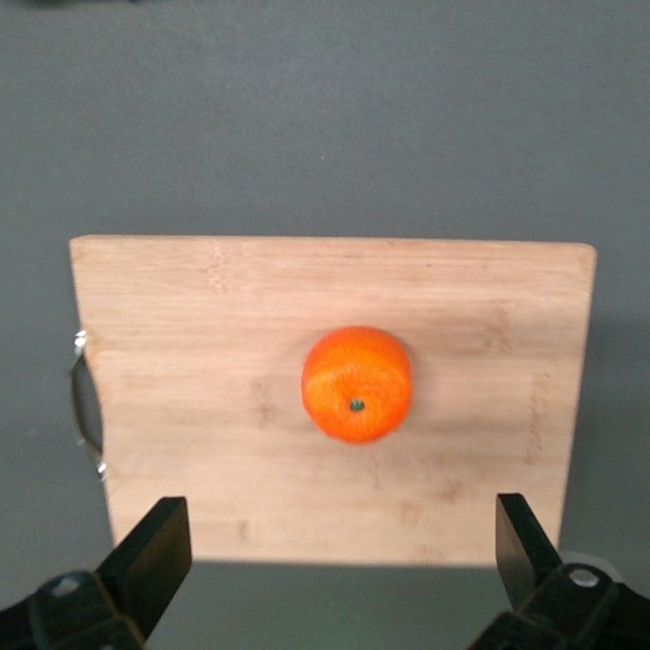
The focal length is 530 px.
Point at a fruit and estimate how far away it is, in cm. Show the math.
Position in the image: (356, 373)
Edge pixels: (357, 327), (357, 443)
Size in the image = 443 − 327 = 116 px
True size ≈ 7.0 cm
Distance from the camera = focal length × true size ÷ size in the image = 530 × 7.0 ÷ 116 = 32.0 cm
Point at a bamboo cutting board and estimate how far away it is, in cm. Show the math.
Position in the image: (203, 325)
Edge pixels: (99, 397), (576, 404)
Size in the image = √((576 − 99)² + (404 − 397)²) = 477 px
True size ≈ 32.6 cm
Distance from the camera = focal length × true size ÷ size in the image = 530 × 32.6 ÷ 477 = 36.2 cm
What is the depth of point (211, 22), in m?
0.31
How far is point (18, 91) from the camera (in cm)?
31.6
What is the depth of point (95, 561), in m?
0.41
